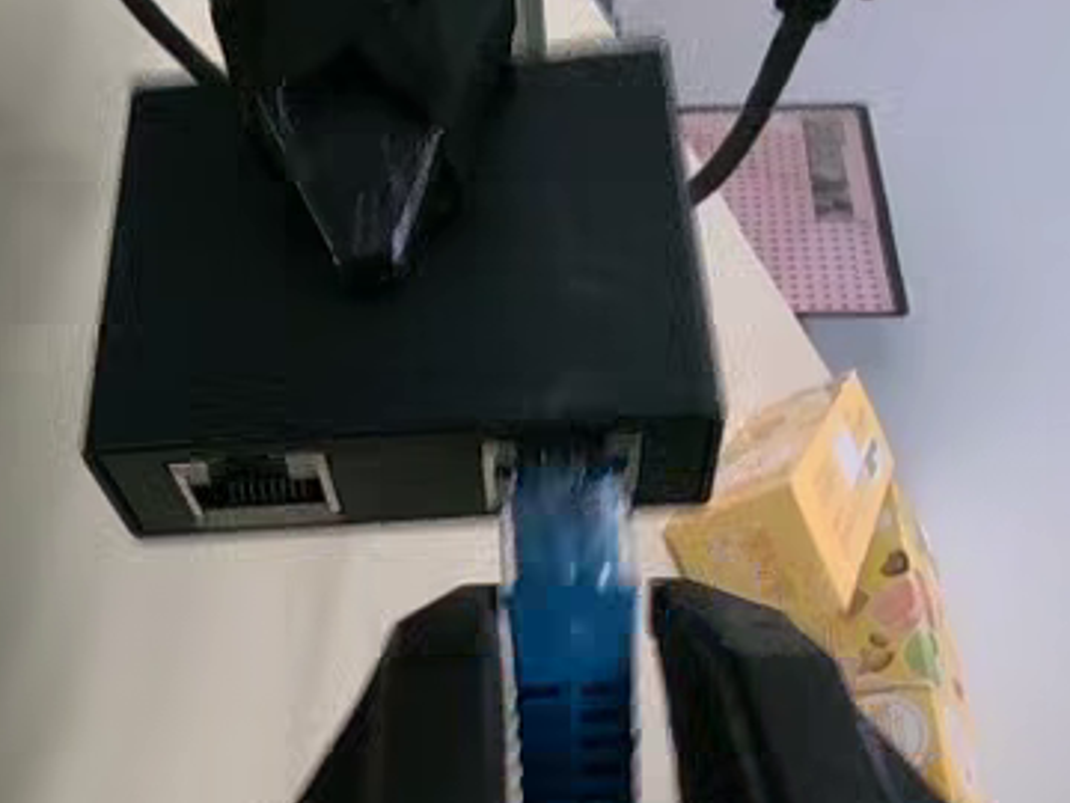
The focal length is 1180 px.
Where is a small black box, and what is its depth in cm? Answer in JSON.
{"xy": [268, 397], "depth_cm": 11.0}
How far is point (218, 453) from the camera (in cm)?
11.0
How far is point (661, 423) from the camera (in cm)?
11.0
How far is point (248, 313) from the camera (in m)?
0.113
